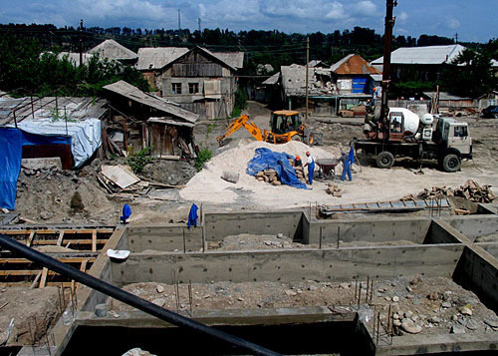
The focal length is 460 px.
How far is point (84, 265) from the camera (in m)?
10.531
